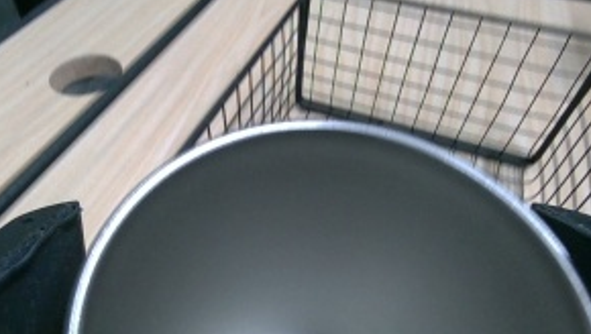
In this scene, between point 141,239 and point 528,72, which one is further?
point 528,72

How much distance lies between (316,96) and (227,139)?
0.21 m

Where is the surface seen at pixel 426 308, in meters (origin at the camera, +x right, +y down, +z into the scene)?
(0.032, 0.035, 0.110)

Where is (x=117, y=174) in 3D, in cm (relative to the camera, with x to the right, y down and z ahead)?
(-10.0, 0.4, 24.2)

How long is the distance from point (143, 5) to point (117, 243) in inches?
13.88

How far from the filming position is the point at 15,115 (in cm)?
27.1

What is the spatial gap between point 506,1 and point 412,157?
0.38 m

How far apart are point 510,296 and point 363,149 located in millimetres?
42

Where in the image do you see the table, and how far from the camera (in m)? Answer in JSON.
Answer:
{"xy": [84, 72], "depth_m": 0.308}

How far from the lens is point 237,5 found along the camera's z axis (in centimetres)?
38.3

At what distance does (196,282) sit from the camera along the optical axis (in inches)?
4.24

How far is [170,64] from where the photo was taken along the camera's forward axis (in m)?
0.32

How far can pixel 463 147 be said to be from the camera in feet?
0.88

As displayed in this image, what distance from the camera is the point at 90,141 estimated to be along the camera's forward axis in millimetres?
258

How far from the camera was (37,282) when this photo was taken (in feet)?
0.20

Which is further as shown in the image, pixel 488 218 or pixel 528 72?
pixel 528 72

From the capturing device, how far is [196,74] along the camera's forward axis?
311 millimetres

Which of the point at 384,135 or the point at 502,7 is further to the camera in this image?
the point at 502,7
